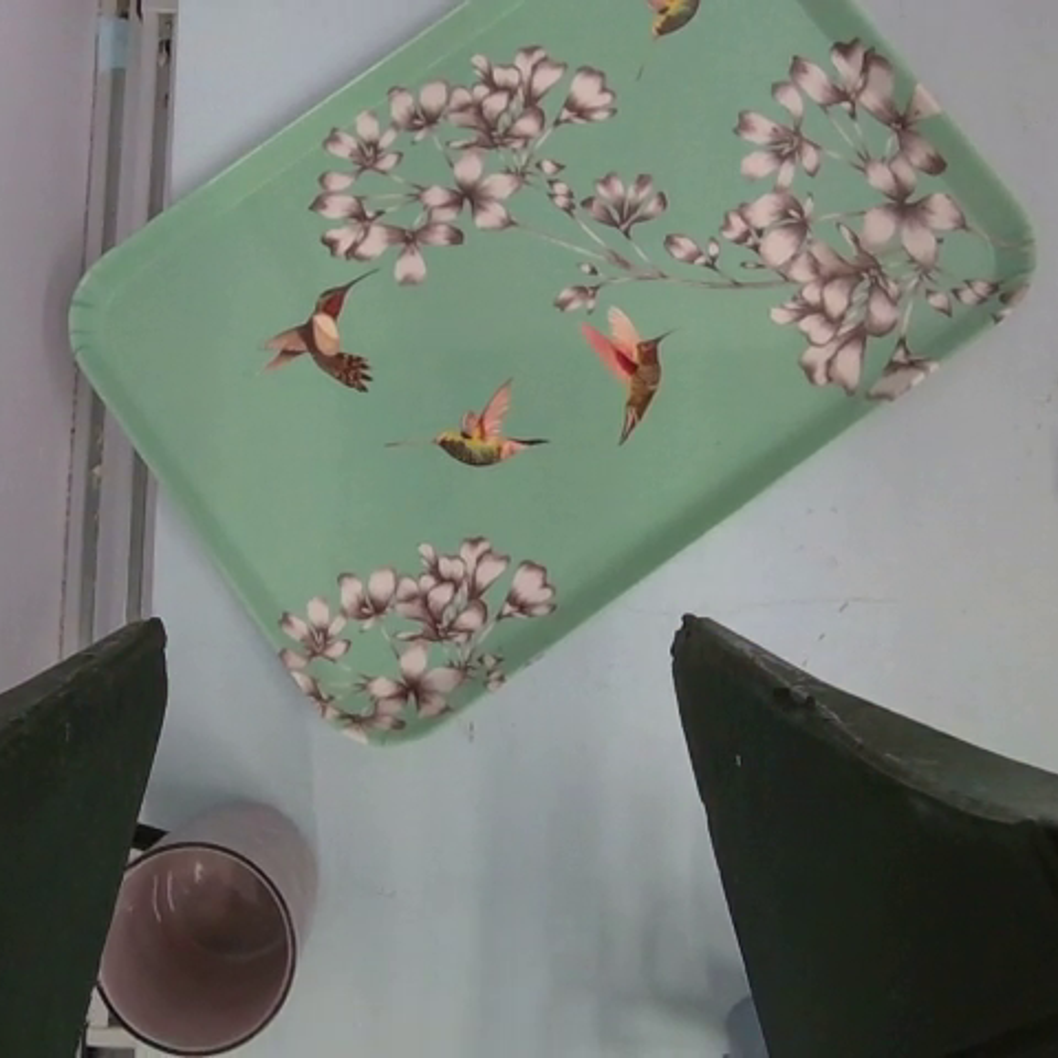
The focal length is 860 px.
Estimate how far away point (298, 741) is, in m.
0.453
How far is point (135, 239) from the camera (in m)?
0.461
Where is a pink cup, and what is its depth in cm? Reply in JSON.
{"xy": [199, 953], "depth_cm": 40.9}
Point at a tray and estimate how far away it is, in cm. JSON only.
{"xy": [380, 508], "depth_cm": 45.6}
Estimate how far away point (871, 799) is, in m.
0.083
